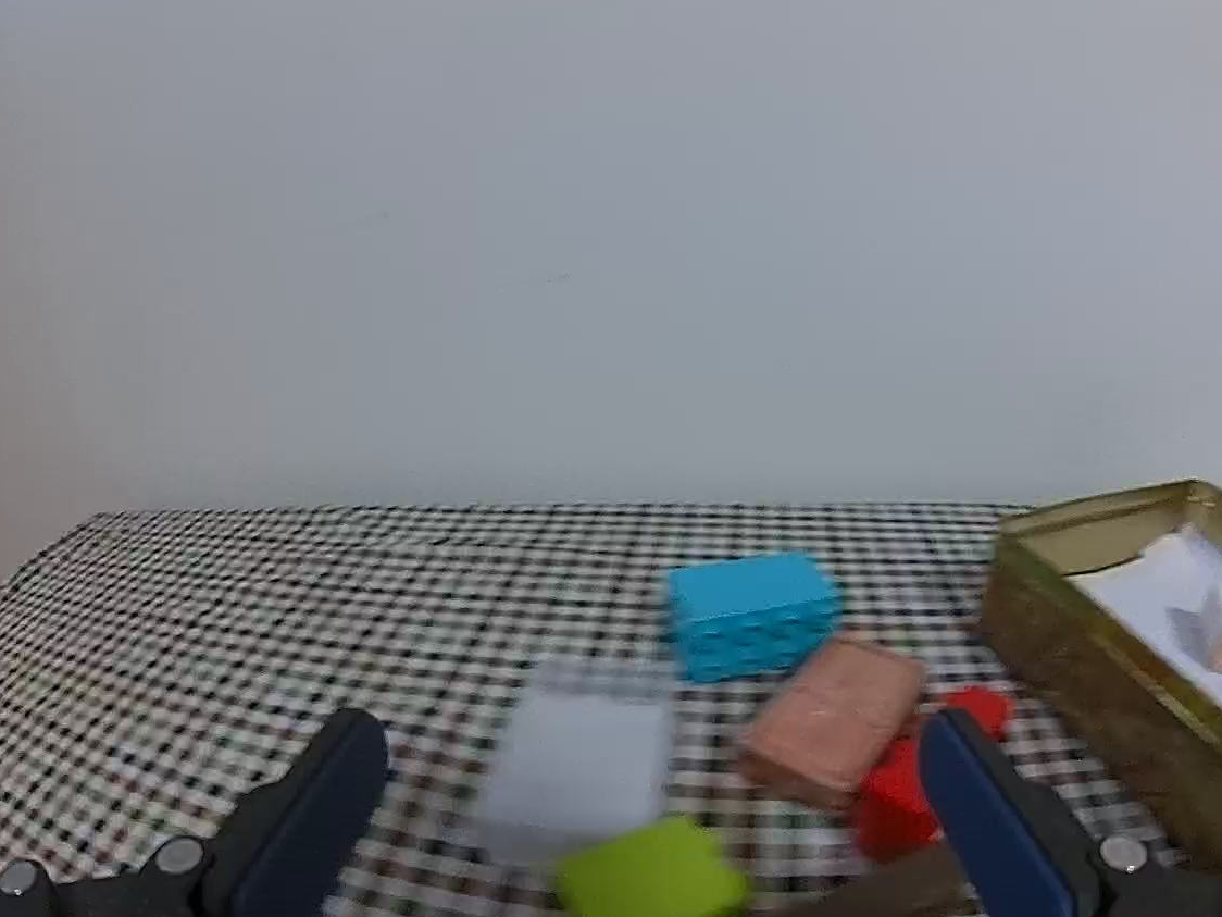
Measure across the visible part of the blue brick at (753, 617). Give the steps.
True size: about 4.9 cm
Opposite edges: (746, 557), (761, 674)
Size in pixels = sqrt((761 - 746)^2 + (674 - 557)^2) = 118 px
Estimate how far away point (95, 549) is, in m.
0.380
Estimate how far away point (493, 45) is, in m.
0.296
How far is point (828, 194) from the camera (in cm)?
32.4
